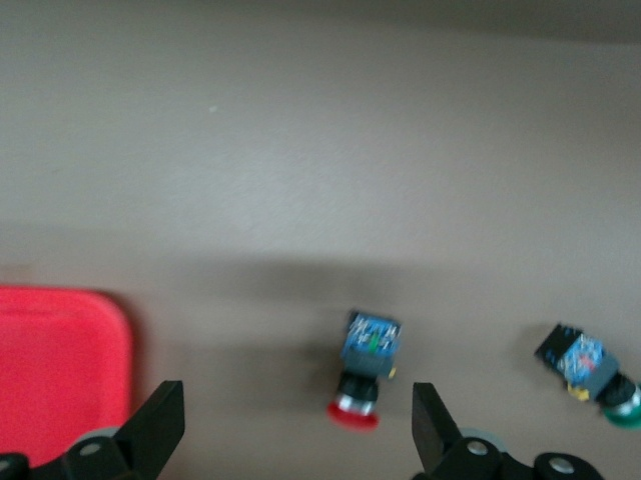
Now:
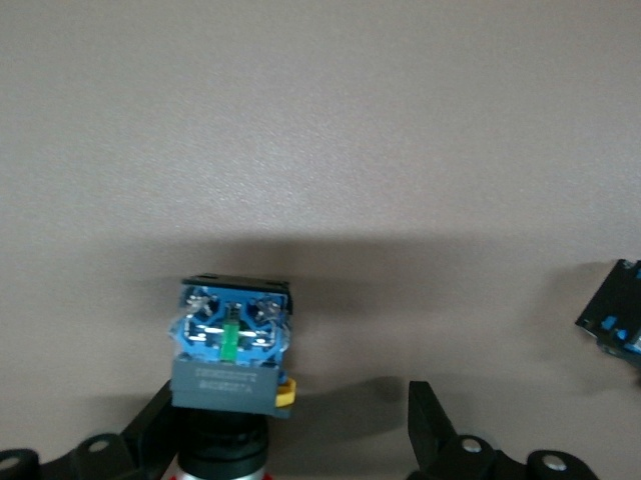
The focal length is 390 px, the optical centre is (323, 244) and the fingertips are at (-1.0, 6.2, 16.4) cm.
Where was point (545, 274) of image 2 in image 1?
[520, 327]
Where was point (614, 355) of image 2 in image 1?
[551, 372]
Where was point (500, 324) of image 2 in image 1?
[495, 350]
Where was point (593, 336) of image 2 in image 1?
[541, 361]
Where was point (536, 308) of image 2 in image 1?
[514, 344]
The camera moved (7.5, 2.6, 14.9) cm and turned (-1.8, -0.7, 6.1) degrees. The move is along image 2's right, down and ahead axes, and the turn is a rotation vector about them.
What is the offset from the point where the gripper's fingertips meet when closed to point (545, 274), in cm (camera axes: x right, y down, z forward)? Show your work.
Match in image 1: (520, 327)
Lens distortion: small
Without the rotation = (520, 327) rotated by (1.8, 0.7, -6.1) degrees = (532, 293)
Disparity in y = 293 - 274 = 19 px
Pixels from centre = 293 - 244 = 49 px
Depth = (focal length · move down - pixels from centre · move ahead) / disparity = (390 · 2.6 - 49 · 14.9) / 19 = (1014 - 730.1) / 19 = 283.9 / 19 = 14.9 cm
Right of the camera ≈ 8.6 cm
Down from the camera ≈ 1.2 cm
Offset = (right, down, depth) - fingertips = (8.6, 1.2, 14.9) - (-1.0, 6.2, 16.4) = (9.6, -5.0, -1.5) cm
Between the fingers? no
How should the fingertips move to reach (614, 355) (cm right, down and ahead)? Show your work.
Match in image 1: (551, 372)
Lens distortion: small
Without the rotation = (551, 372) rotated by (1.8, 0.7, -6.1) degrees = (567, 334)
Disparity in x = 567 - 614 = -47 px
Pixels from centre = 567 - 323 = 244 px
Depth = (focal length · move right - pixels from centre · move ahead) / disparity = (390 · 7.5 - 244 · 14.9) / (-47) = (2925 - 3635.6) / (-47) = -710.6 / (-47) = 15.1 cm
Right of the camera ≈ 11.4 cm
Down from the camera ≈ 4.3 cm
Offset = (right, down, depth) - fingertips = (11.4, 4.3, 15.1) - (-1.0, 6.2, 16.4) = (12.4, -1.9, -1.3) cm
Between the fingers? no
